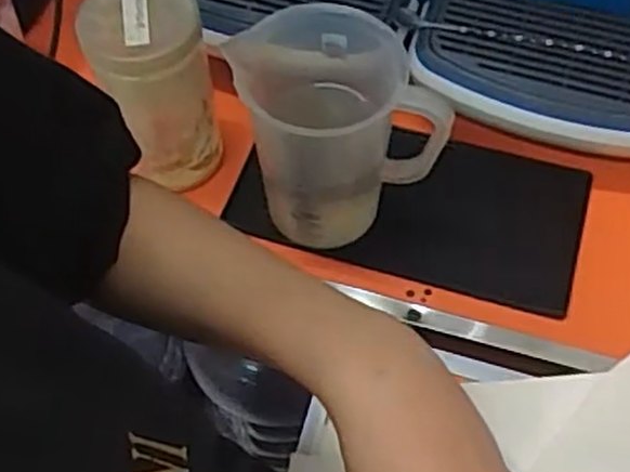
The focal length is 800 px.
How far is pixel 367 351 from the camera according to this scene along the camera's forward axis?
0.31 meters

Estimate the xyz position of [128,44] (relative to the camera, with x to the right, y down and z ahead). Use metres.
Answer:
(-0.131, -0.134, 0.564)

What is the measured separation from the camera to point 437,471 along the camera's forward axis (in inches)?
11.86

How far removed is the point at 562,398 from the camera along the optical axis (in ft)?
1.12

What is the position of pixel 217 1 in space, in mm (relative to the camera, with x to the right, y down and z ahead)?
(-86, -206, 705)

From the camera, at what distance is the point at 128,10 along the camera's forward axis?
1.913 ft

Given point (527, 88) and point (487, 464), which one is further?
point (527, 88)

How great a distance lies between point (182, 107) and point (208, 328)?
31.7 centimetres

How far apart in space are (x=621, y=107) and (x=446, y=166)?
15.3 centimetres

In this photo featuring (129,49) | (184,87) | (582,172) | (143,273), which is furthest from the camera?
(582,172)

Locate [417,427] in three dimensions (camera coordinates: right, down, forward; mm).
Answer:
(39, 73, 305)

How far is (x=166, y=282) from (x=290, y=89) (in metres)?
0.28

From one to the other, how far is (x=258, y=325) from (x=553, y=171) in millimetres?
442

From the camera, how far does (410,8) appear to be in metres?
0.69

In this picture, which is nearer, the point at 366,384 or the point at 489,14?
the point at 366,384

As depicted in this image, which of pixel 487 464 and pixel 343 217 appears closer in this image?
pixel 487 464

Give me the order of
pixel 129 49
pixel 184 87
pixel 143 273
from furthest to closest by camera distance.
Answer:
pixel 184 87 → pixel 129 49 → pixel 143 273

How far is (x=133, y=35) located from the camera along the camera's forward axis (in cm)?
56.8

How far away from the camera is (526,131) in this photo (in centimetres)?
67.9

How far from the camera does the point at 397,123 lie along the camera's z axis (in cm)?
72.5

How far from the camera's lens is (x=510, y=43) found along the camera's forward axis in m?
0.67

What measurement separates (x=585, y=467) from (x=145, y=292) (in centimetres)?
21.8

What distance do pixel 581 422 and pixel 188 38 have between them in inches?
14.98
